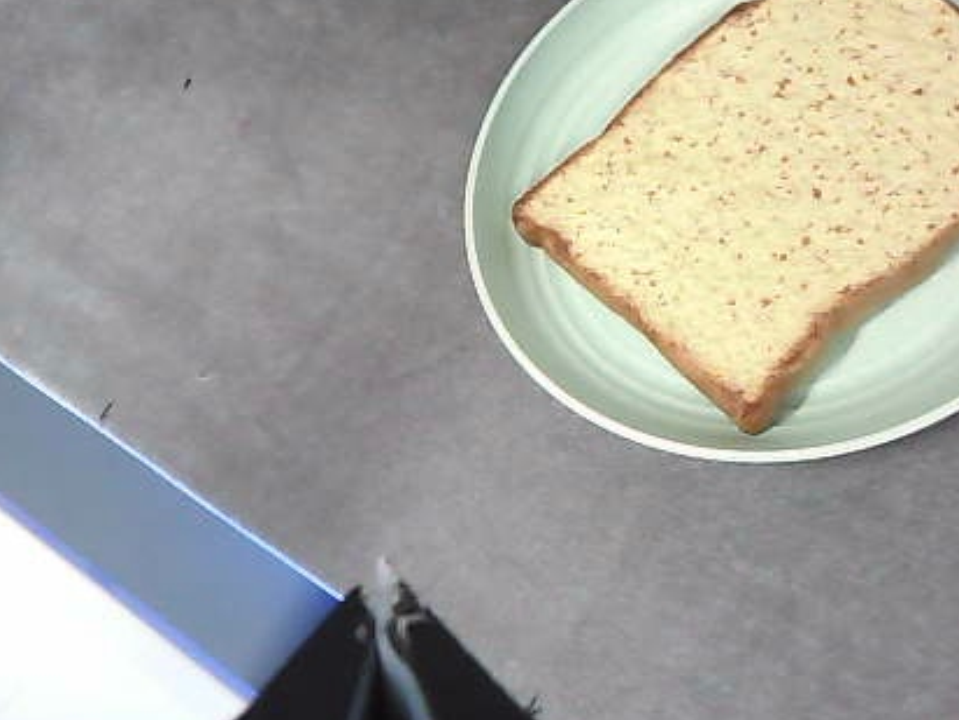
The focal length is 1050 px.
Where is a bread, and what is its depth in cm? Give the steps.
Position in the image: (806, 159)
Opposite edges: (632, 323), (955, 10)
Size in the image = √((955 - 632)² + (323 - 10)²) = 450 px
Physical size ≈ 14.1 cm
Depth = focal length × physical size / size in the image = 1050 × 14.1 / 450 = 32.9 cm
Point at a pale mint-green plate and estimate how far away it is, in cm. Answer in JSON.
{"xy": [955, 334], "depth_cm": 31.9}
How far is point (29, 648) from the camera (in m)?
0.426
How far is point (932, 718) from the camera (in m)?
0.298
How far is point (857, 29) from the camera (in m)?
0.346
